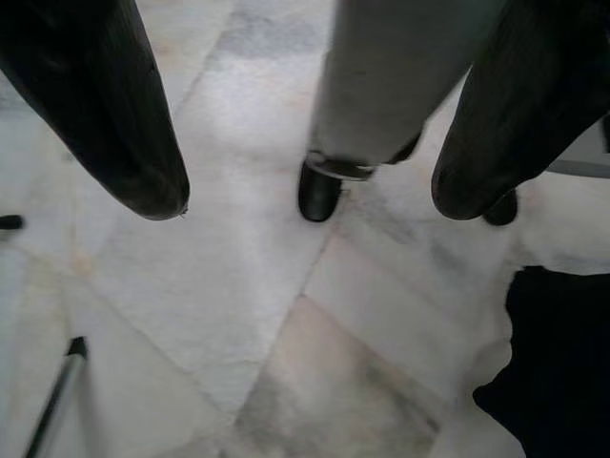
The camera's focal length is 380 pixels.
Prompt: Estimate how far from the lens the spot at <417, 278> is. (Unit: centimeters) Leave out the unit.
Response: 61.7

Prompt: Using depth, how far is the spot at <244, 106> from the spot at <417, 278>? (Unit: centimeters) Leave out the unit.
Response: 39.7

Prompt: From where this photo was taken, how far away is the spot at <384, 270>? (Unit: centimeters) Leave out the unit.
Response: 61.7

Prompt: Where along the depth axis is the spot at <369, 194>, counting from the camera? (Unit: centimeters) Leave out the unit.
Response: 62.6

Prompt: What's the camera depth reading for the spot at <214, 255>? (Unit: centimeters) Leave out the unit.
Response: 61.4

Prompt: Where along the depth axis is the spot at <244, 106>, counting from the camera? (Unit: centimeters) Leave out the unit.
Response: 63.1

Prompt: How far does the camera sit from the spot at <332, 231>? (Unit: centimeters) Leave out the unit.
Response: 62.0

